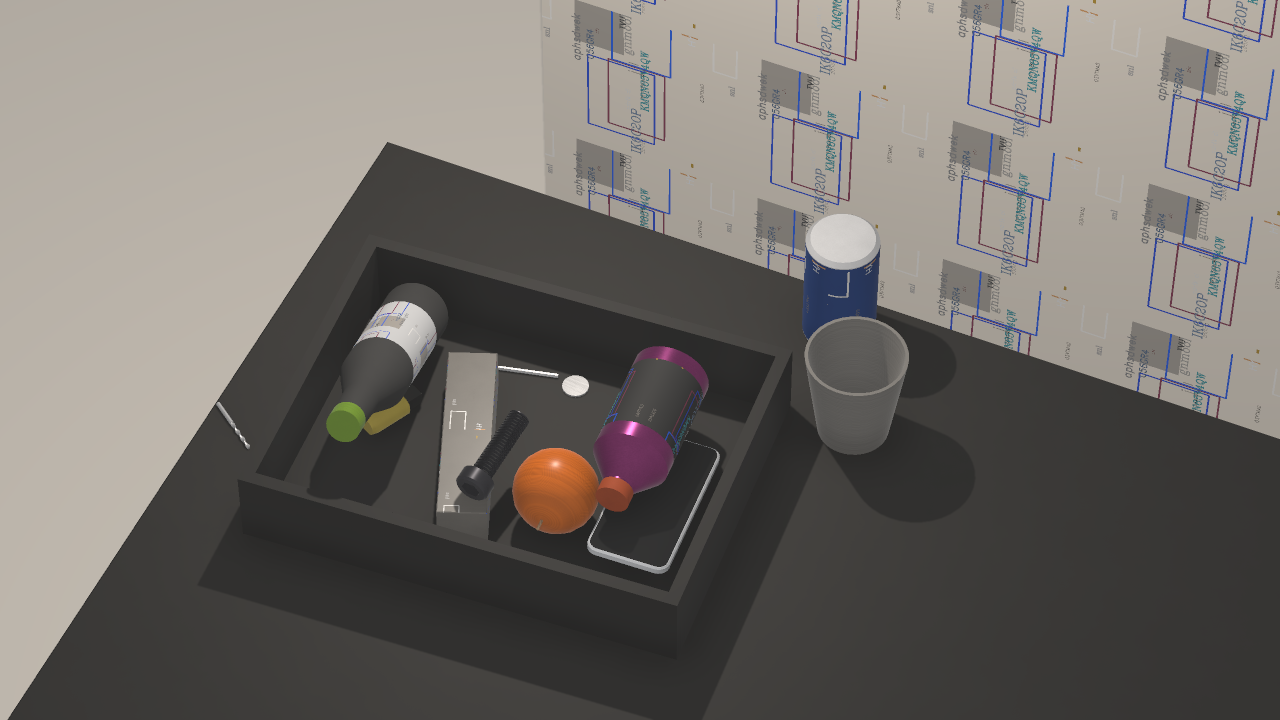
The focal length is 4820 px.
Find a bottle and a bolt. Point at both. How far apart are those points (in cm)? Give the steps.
Bottle: pixel (387, 357), depth ≈ 417.0 cm
Bolt: pixel (492, 457), depth ≈ 415.2 cm
Difference across the image ≈ 12.6 cm
Depth difference = 417.0 - 415.2 = 1.8 cm
Total distance = √(difference across the image² + depth difference²) = √(12.6² + 1.8²) = 12.7 cm
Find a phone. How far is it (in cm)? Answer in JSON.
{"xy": [657, 514], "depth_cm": 416.5}
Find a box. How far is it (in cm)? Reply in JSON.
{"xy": [466, 438], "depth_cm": 420.0}
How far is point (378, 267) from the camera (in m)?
4.321
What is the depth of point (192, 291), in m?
5.188
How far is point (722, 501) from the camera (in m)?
4.111
